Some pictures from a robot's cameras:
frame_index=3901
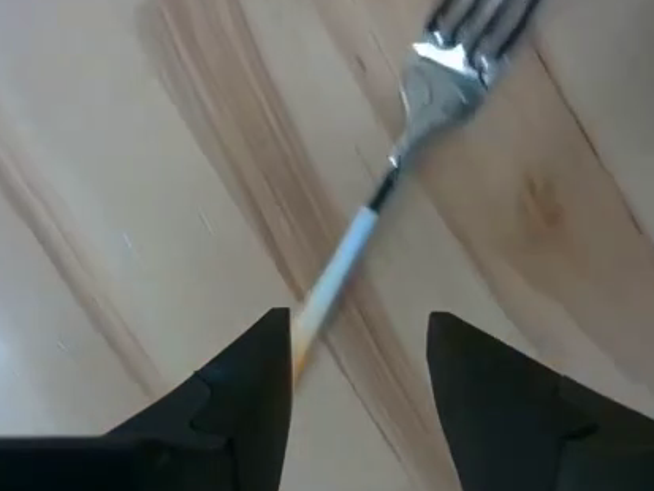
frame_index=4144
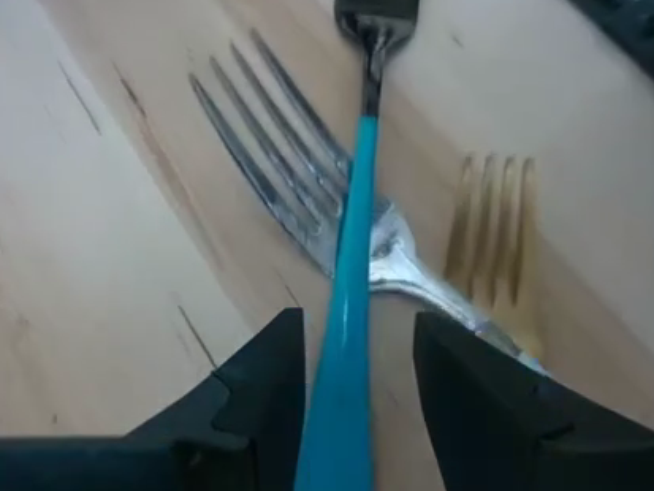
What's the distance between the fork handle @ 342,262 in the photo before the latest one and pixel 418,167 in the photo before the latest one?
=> It comes to 0.032 m.
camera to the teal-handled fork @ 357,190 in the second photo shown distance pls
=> Close to 0.128 m.
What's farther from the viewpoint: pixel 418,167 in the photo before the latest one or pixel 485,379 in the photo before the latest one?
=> The farther one is pixel 418,167 in the photo before the latest one.
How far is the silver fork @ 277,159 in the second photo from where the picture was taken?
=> It's roughly 0.135 m from the lens.
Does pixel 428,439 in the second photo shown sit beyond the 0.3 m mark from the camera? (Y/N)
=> N
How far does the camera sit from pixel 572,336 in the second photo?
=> It's roughly 0.123 m from the lens.
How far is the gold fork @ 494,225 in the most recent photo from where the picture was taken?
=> The depth is 0.132 m.
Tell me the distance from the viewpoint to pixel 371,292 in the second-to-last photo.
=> Around 0.138 m.
